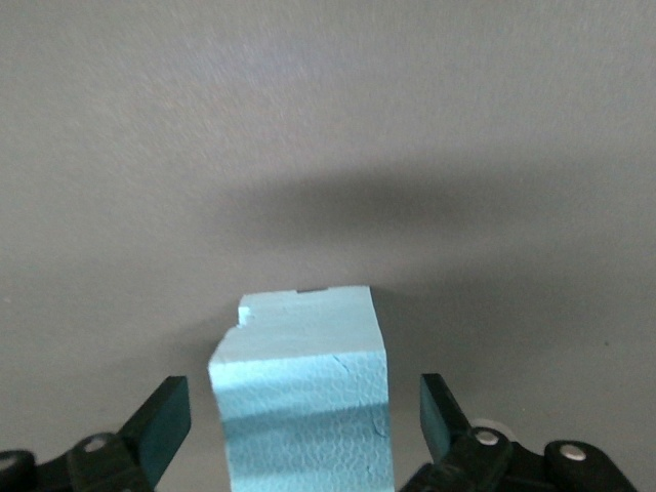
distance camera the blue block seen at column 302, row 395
Approximately 12.3 centimetres.
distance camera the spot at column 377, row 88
Approximately 16.1 centimetres.
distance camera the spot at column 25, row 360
Approximately 18.6 centimetres.
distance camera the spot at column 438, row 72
Approximately 16.0 centimetres.
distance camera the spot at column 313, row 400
Approximately 12.4 centimetres.
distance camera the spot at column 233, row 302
Approximately 18.1 centimetres.
